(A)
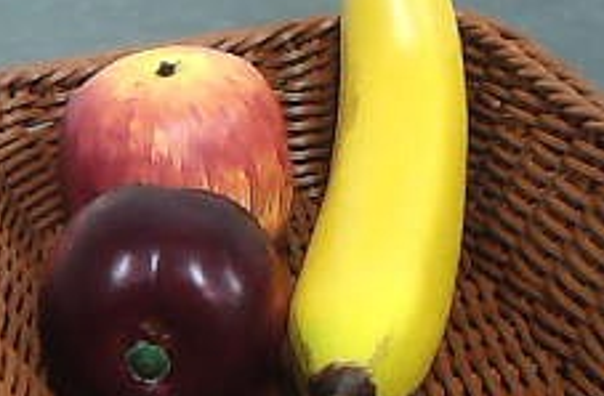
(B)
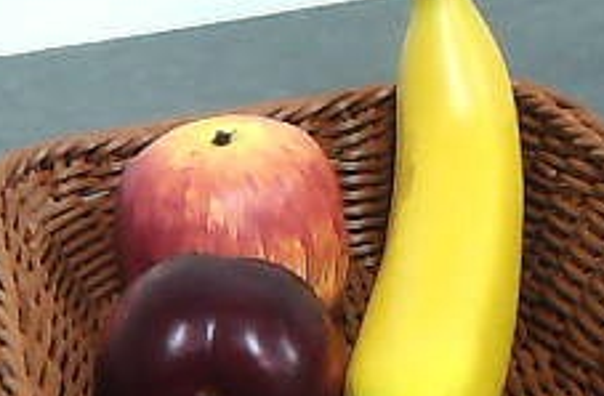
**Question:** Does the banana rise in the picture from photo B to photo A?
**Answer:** yes

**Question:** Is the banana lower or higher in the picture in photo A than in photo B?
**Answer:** higher

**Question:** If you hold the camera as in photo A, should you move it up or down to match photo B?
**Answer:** up

